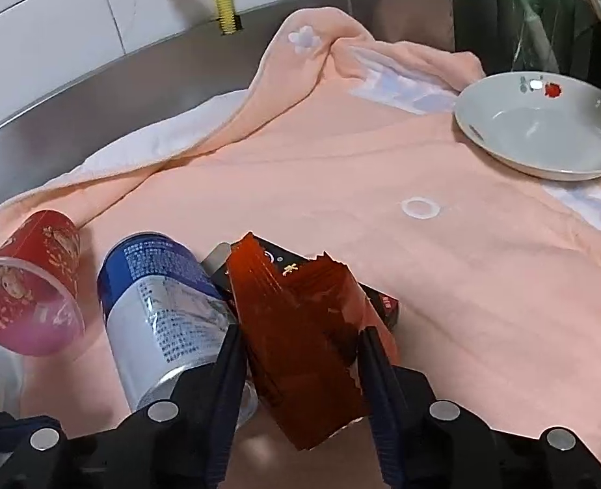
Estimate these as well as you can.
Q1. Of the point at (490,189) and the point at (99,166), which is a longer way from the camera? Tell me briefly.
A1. the point at (99,166)

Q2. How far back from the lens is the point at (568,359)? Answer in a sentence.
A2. The point at (568,359) sits about 6.7 inches away.

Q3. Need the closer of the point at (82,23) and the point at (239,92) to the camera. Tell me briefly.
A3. Going with the point at (82,23).

